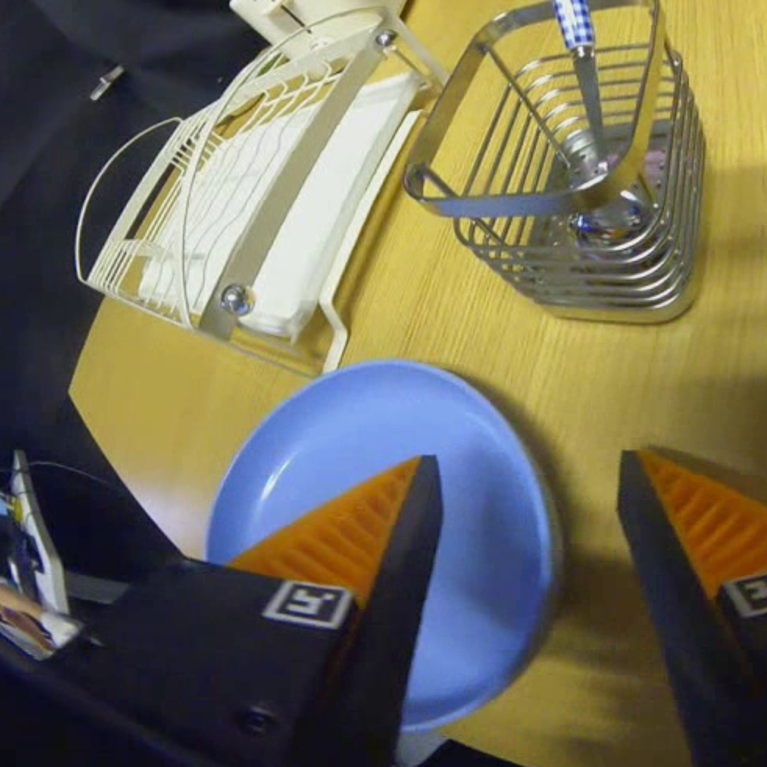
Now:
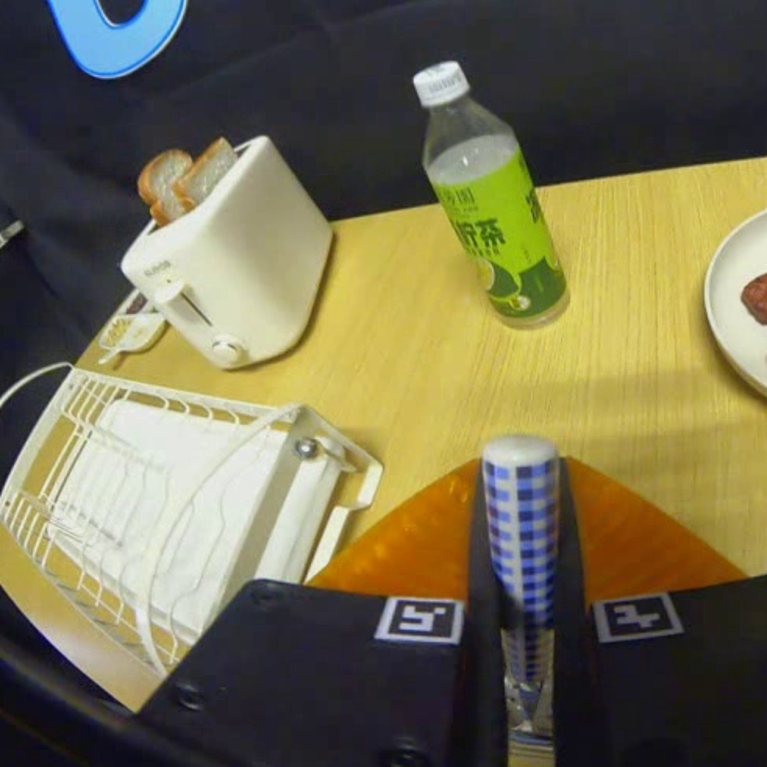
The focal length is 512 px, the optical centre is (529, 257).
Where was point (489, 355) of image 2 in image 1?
hidden
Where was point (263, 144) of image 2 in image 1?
out of view
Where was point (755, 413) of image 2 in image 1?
out of view
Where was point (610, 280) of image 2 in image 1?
out of view
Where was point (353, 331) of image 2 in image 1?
[438, 26]
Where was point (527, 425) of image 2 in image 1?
hidden
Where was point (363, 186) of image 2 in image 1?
out of view
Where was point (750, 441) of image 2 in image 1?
out of view
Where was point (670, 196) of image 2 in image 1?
out of view
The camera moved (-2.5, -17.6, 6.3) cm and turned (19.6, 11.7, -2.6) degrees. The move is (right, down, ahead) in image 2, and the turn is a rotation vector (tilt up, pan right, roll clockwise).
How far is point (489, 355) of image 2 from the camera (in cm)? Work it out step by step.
Same point in image 1: hidden, so can't triangulate
Estimated depth ≈ 35.5 cm
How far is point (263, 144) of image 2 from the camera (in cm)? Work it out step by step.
Same point in image 1: out of view, so can't triangulate
Estimated depth ≈ 45.8 cm
